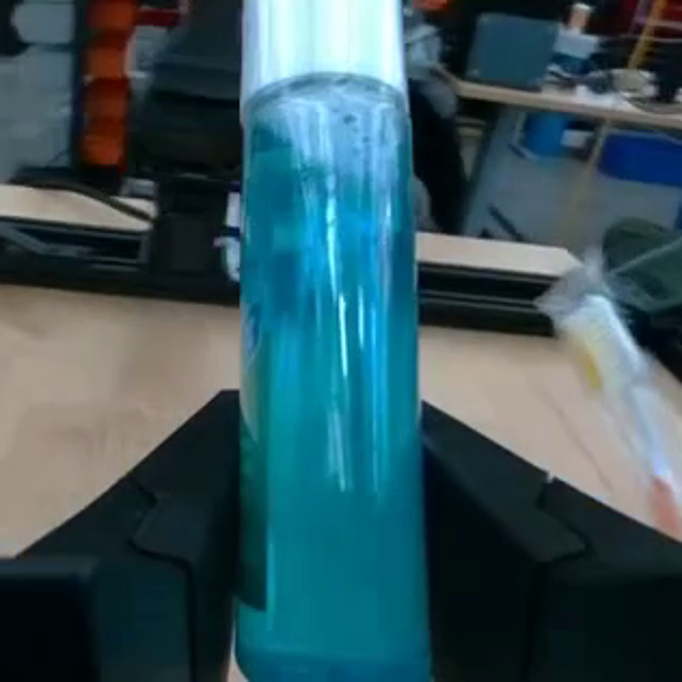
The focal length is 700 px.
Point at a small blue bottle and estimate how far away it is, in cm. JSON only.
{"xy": [331, 316], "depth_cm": 7.8}
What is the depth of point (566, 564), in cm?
5.7
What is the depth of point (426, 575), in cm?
8.0
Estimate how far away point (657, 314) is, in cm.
52.3
